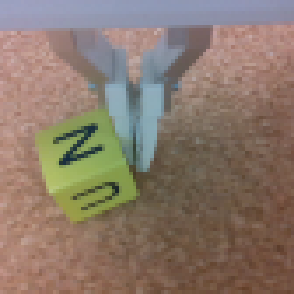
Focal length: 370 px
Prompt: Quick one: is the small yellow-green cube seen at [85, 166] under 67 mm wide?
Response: yes

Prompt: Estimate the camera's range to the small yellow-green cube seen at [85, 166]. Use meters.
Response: 0.148 m

